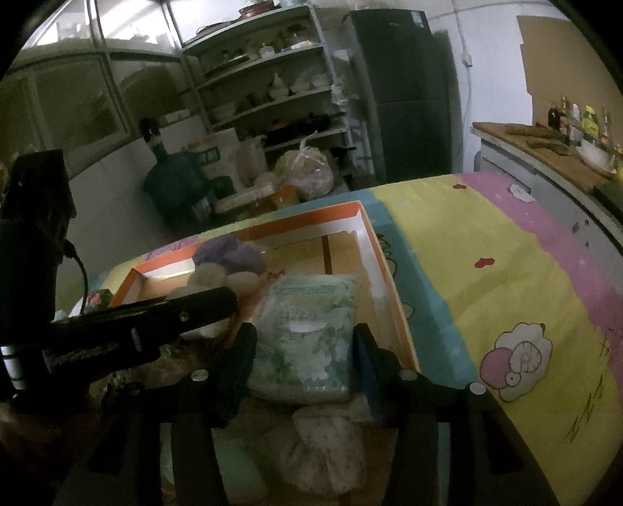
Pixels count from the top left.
Which would the camera see as farther away: the surface at (229, 193) or the surface at (425, 244)? -> Probably the surface at (229, 193).
Work out how far the green tissue pack @ (308, 331) is from the surface at (410, 292). Report lengths in cm. -> Approximately 9.2 cm.
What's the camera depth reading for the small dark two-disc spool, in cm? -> I can't answer that: there isn't a small dark two-disc spool in the photo.
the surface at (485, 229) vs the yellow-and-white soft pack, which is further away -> I don't see the yellow-and-white soft pack anywhere in the frame.
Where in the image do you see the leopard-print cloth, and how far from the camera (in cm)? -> I don't see a leopard-print cloth.
